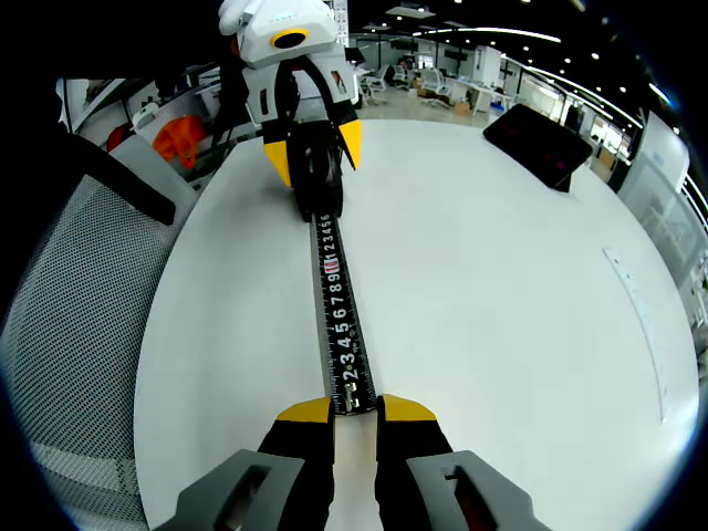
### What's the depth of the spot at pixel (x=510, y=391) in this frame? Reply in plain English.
The spot at pixel (x=510, y=391) sits 12.3 centimeters from the camera.

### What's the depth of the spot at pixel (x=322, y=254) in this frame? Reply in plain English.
The spot at pixel (x=322, y=254) sits 18.3 centimeters from the camera.

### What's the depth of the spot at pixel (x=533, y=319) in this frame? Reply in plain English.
The spot at pixel (x=533, y=319) sits 15.2 centimeters from the camera.

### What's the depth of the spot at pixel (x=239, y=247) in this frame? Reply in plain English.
The spot at pixel (x=239, y=247) sits 20.9 centimeters from the camera.

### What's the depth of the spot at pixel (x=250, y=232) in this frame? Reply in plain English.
The spot at pixel (x=250, y=232) sits 22.1 centimeters from the camera.

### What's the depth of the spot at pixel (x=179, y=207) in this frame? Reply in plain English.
The spot at pixel (x=179, y=207) sits 25.5 centimeters from the camera.

